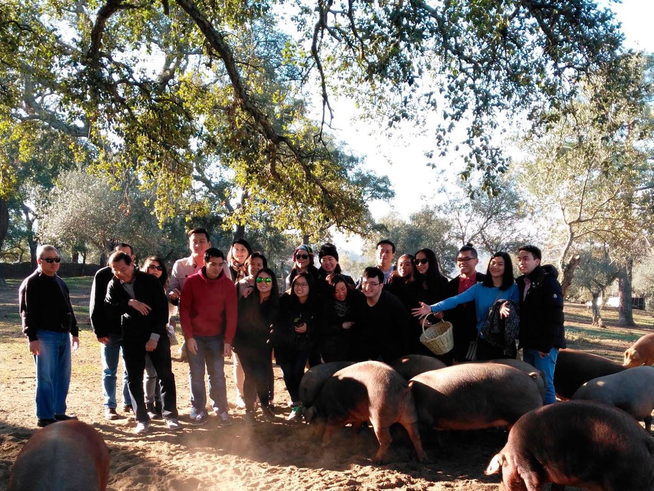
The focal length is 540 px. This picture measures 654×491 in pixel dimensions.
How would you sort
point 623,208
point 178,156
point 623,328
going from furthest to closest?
point 623,328
point 623,208
point 178,156

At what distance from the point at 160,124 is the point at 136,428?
4.83 metres

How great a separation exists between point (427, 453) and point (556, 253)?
19874 millimetres

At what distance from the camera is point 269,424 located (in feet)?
21.2

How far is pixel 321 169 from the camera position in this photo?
1007cm

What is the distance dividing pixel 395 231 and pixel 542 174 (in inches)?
816

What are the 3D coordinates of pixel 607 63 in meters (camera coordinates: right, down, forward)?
(3.92, -2.54, 7.58)

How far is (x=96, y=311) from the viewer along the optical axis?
21.0ft

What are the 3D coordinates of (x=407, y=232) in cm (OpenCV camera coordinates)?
(548, -91, 3679)

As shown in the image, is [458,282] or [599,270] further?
[599,270]

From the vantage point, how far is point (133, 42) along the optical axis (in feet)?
33.0

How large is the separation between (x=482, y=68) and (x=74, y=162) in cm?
1990

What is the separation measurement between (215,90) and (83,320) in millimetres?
12419

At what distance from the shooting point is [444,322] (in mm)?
6271

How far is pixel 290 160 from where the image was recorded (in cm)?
1004

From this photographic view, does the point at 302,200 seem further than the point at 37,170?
No

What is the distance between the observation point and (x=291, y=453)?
5537 mm

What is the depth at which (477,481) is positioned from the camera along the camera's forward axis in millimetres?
4751

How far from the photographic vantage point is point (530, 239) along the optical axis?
27.2 m

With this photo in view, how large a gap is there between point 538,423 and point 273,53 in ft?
63.7

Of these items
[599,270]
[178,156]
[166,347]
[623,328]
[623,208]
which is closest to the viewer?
[166,347]

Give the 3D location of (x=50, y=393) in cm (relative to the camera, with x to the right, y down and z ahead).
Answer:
(-317, 169, 615)

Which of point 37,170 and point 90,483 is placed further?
point 37,170
